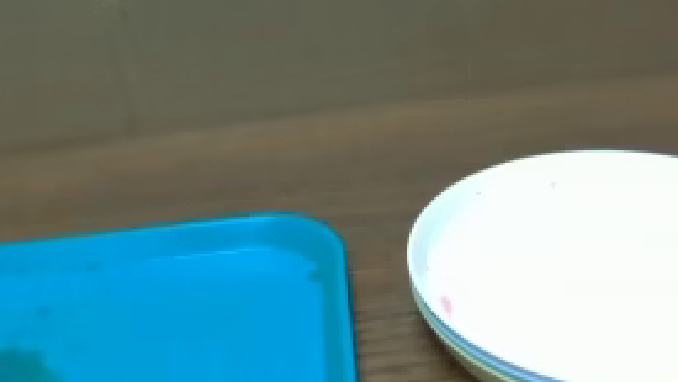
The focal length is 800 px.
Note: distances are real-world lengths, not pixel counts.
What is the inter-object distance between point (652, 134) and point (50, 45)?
43.7 centimetres

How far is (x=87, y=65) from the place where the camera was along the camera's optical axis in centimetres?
61.2

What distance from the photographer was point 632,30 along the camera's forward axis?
609mm

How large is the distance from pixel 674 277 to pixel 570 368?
0.273ft

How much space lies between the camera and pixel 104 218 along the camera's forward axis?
522 mm

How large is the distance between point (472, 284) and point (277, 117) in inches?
10.75

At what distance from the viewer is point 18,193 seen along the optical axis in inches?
22.29

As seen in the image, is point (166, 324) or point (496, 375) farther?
point (166, 324)

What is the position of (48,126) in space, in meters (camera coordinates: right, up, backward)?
(-0.241, 0.053, -0.637)

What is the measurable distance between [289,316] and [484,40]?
300 millimetres

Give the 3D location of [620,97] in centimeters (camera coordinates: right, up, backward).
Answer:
(19.5, 6.7, -58.7)

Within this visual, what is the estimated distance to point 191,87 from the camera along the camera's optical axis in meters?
0.623

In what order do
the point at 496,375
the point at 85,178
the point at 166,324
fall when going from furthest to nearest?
the point at 85,178 > the point at 166,324 > the point at 496,375

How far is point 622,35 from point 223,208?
0.324 meters

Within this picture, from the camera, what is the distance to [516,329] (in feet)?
1.243

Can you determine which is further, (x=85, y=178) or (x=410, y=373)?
(x=85, y=178)

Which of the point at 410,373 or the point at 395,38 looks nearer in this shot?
the point at 410,373

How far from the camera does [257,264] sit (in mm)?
449

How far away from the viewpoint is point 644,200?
444 millimetres

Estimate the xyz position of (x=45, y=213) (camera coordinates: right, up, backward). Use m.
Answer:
(-0.203, -0.015, -0.535)

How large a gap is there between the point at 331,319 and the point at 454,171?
164 millimetres

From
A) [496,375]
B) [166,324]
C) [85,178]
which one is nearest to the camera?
[496,375]

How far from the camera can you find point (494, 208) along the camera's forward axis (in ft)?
1.449
